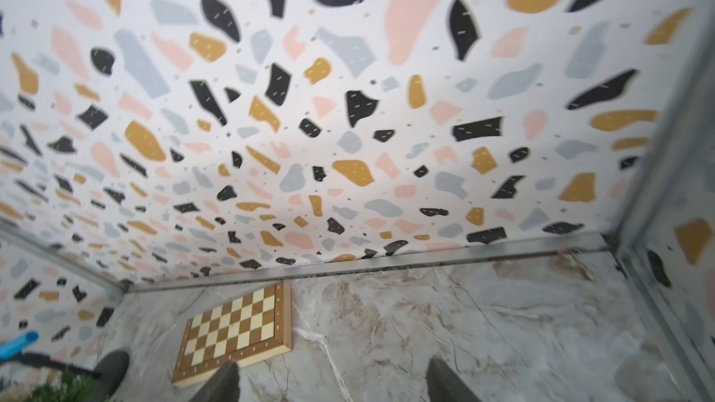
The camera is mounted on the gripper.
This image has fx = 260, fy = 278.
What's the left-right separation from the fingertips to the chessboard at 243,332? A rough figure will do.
left 7 in
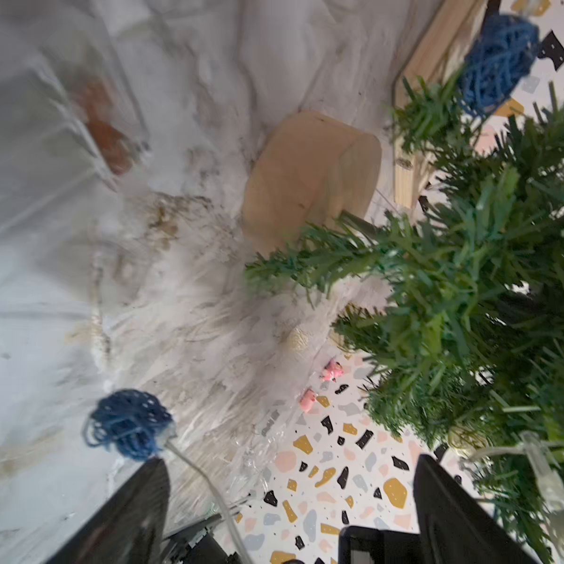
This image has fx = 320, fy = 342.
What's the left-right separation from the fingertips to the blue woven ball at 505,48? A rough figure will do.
right 3 in
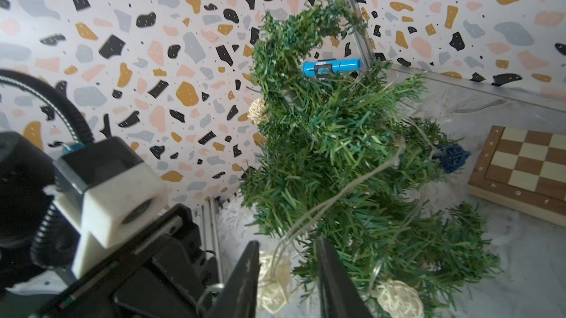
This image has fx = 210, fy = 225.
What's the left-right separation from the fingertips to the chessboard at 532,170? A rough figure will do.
right 14 in
